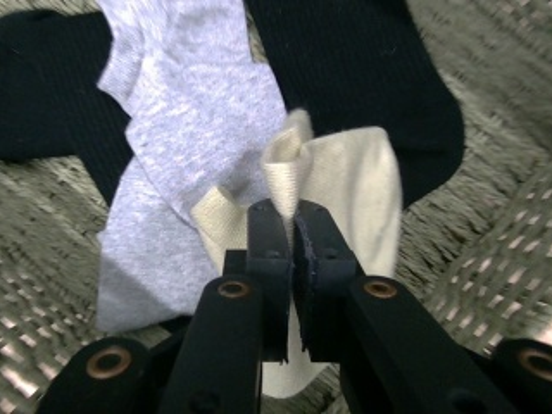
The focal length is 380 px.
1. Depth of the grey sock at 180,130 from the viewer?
Approx. 6.5 in.
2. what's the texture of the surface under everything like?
it has a rough, woven look, kind of like wicker.
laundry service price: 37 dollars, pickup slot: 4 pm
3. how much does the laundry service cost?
37 dollars
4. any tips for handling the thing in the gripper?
keep a firm pinch on the bunched fabric and lift it gently so it doesn't snag on the weave.
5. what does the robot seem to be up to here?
picking up laundry
